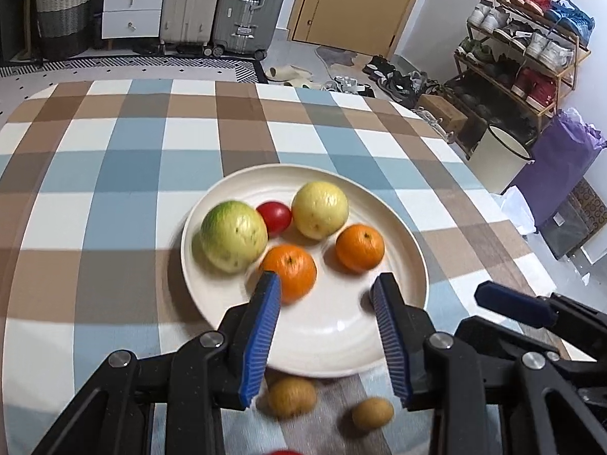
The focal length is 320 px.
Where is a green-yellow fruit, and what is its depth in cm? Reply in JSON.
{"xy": [233, 242], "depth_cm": 19.9}
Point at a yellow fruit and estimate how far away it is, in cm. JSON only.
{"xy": [319, 209], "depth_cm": 24.5}
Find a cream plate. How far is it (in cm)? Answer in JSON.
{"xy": [337, 349], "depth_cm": 20.7}
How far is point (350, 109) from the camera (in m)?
0.506
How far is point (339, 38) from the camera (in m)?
2.275
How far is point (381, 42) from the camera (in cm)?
240.9
